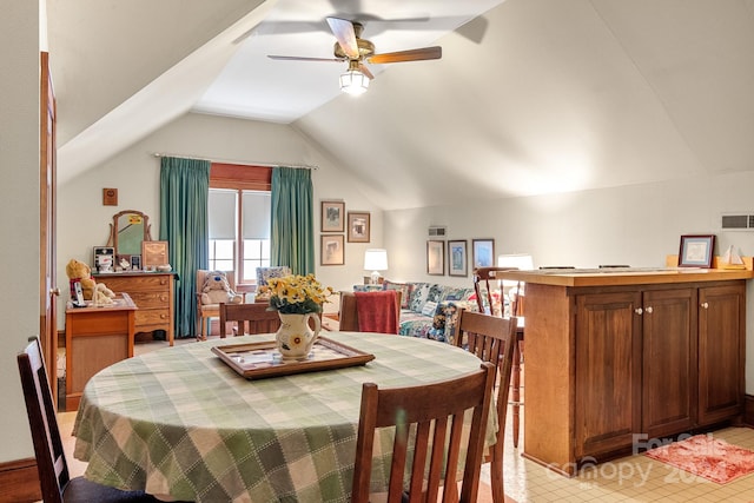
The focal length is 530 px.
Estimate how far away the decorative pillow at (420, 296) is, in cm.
702.0
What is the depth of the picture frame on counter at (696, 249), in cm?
390.2
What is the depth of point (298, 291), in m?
1.911
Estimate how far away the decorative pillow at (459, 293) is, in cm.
633.2
